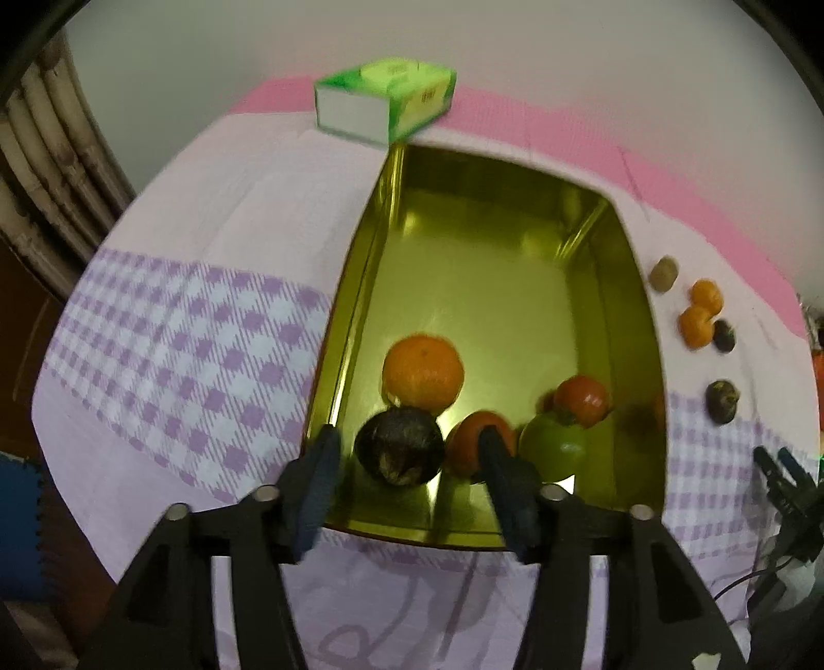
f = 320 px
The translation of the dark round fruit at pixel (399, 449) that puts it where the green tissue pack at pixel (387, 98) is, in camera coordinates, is 1.6 cm left, 25.7 cm up and 8.2 cm forward.
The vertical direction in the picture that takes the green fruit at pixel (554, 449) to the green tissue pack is up.
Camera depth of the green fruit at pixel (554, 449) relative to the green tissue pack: closer.
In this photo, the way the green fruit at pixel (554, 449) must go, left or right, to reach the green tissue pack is left.
